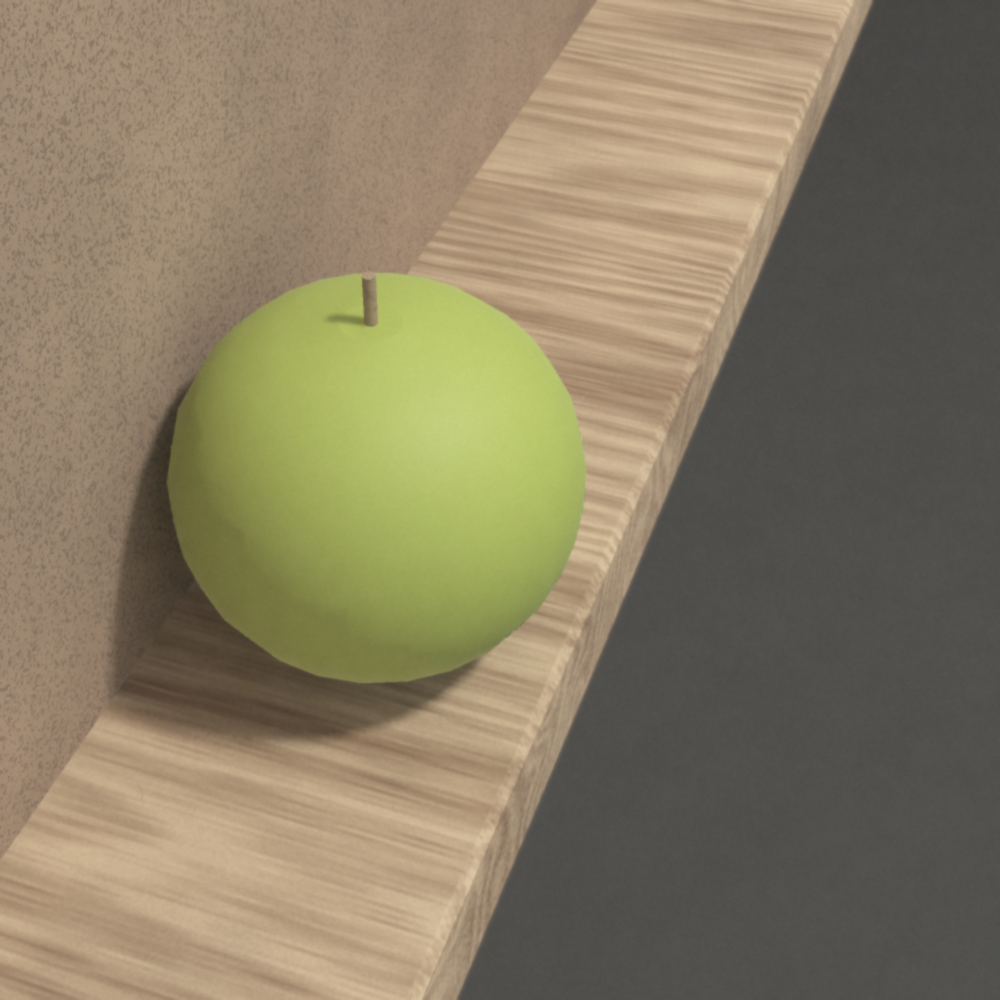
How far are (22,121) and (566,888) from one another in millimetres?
943

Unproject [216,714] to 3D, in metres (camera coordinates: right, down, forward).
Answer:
(-0.055, 0.042, 0.329)

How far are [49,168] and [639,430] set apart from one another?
17.0 centimetres

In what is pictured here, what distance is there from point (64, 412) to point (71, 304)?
0.062 feet

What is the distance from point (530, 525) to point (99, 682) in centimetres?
9.2

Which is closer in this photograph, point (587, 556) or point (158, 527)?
point (158, 527)

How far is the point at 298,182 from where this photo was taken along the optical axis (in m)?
0.359

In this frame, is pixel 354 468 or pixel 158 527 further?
pixel 158 527

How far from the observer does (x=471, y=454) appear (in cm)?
29.2

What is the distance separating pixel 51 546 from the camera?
29.4 centimetres

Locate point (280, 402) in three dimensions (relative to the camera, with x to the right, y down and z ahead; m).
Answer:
(-0.038, -0.017, 0.293)

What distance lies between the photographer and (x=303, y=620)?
0.298 metres

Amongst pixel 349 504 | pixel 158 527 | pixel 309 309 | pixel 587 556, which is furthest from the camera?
pixel 587 556

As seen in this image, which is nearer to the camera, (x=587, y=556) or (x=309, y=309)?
(x=309, y=309)

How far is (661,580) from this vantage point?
4.436ft

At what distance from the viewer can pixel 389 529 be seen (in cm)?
28.8

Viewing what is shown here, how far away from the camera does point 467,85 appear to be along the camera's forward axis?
1.481 ft

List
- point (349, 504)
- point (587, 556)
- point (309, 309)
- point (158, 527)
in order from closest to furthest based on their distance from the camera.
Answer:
point (349, 504), point (309, 309), point (158, 527), point (587, 556)

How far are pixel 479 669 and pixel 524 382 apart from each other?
0.066 metres

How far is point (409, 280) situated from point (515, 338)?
0.077 feet

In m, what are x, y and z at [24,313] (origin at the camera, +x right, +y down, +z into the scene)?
(-0.076, -0.030, 0.268)

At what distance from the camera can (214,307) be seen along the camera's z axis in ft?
1.097

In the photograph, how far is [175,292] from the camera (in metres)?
0.317
